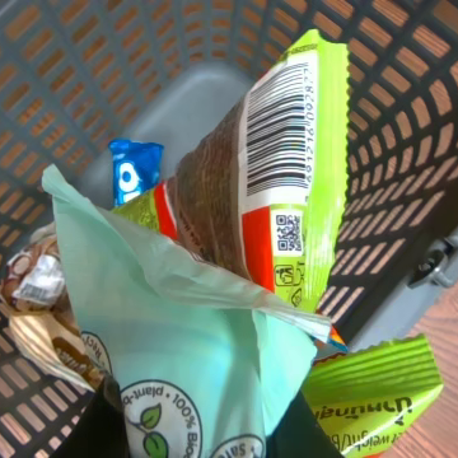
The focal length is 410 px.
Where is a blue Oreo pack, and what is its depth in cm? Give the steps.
Location: (136, 157)
Edge pixels: (114, 172), (159, 167)
Span in pixels = √((159 - 114)² + (172 - 167)²) = 45 px
Physical span ≈ 4.8 cm
Distance from the camera = focal length · physical span / span in pixels = 410 · 4.8 / 45 = 43.7 cm
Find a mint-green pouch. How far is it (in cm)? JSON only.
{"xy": [199, 341], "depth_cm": 6.6}
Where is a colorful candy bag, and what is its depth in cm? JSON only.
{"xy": [374, 387], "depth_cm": 9.7}
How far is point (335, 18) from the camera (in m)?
0.315
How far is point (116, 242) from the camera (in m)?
0.076
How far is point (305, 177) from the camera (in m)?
0.087
